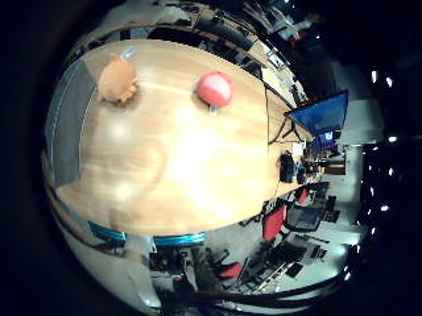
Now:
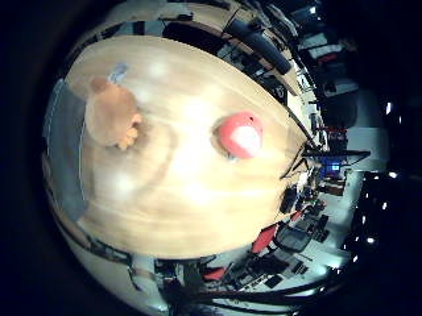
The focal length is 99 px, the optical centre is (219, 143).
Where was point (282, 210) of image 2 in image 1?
[283, 179]
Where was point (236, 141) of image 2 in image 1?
[208, 86]
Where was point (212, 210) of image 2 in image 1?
[202, 161]
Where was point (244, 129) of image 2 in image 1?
[213, 78]
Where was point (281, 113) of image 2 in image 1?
[254, 82]
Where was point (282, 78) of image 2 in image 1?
[249, 54]
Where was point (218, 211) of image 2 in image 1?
[208, 163]
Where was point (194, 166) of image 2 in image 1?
[179, 117]
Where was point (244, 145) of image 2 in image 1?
[215, 88]
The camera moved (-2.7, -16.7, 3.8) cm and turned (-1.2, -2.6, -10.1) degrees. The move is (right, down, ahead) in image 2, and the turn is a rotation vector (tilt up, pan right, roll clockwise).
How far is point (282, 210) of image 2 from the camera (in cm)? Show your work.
Same point in image 1: (283, 179)
Lens distortion: too large to triangulate
Depth ≈ 51.7 cm
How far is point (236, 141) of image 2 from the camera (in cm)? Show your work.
Same point in image 1: (208, 86)
Lens distortion: too large to triangulate
Depth ≈ 21.5 cm
